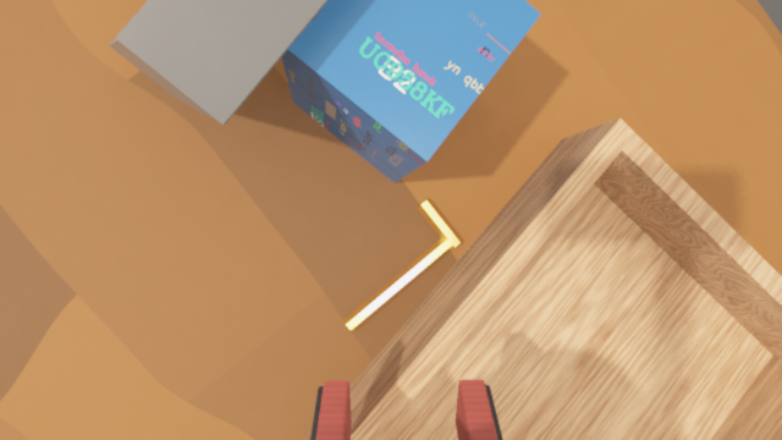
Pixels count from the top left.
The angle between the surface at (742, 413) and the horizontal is 90°.
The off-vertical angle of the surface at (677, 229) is 0°.
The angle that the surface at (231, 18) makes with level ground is 29°.
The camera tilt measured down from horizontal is 82°.
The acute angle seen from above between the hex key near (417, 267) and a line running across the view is 39°.
